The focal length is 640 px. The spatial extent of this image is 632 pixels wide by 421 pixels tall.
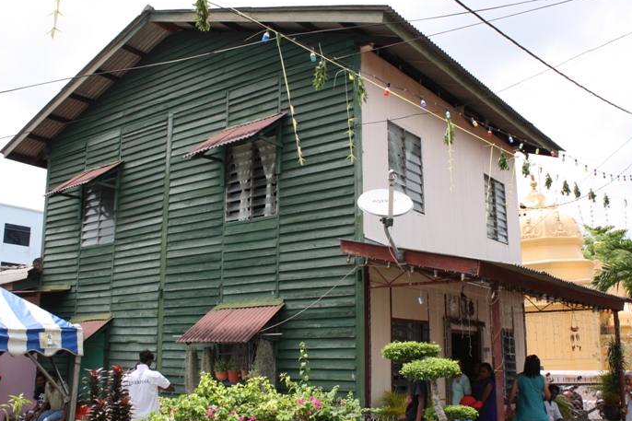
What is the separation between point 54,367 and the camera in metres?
8.41

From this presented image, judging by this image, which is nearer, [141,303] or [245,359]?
[245,359]

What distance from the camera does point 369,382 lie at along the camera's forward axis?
8913mm

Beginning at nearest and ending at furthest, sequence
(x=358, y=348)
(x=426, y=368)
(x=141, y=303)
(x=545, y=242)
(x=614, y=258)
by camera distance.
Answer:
1. (x=426, y=368)
2. (x=358, y=348)
3. (x=141, y=303)
4. (x=614, y=258)
5. (x=545, y=242)

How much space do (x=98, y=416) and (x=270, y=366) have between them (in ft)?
13.5

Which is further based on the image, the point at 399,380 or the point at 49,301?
the point at 49,301

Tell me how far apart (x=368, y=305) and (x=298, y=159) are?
262 centimetres

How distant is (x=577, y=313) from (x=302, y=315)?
41.9ft

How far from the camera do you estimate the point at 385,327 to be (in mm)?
9638

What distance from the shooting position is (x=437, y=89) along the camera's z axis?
11.9 m

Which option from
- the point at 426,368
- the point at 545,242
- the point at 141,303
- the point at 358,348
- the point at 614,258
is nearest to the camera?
the point at 426,368

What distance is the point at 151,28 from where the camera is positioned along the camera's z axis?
12468 millimetres

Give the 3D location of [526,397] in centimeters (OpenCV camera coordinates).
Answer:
(298, 265, 915)

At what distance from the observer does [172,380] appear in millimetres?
11049

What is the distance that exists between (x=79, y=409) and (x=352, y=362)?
567 cm

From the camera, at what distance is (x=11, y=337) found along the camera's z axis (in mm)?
7370

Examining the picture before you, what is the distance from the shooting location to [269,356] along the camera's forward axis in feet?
31.3

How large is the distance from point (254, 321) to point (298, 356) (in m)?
0.84

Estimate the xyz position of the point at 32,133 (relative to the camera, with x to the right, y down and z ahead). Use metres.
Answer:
(-6.37, -1.74, 14.36)

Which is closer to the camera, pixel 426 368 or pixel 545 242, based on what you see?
pixel 426 368

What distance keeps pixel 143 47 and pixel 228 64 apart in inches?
93.9

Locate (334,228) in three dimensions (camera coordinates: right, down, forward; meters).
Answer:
(0.28, 0.27, 9.56)

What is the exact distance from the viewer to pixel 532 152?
597 inches
